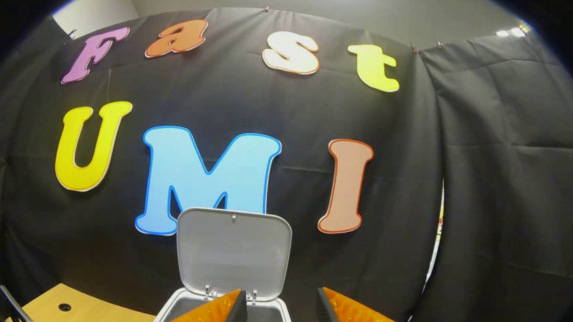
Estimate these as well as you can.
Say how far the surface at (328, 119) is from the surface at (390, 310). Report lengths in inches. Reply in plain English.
The actual distance between the surface at (328, 119) and the surface at (390, 310) is close to 29.5 in.
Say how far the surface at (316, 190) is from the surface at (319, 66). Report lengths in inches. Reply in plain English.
The actual distance between the surface at (316, 190) and the surface at (319, 66) is close to 18.1 in.
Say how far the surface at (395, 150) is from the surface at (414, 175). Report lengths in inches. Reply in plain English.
The actual distance between the surface at (395, 150) and the surface at (414, 175) is close to 4.4 in.
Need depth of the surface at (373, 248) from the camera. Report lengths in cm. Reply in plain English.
The surface at (373, 248) sits 59.0 cm from the camera.
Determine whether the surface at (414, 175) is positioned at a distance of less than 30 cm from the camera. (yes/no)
No.
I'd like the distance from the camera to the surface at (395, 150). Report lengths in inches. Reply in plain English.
Along the camera's viewing axis, the surface at (395, 150) is 25.3 in out.
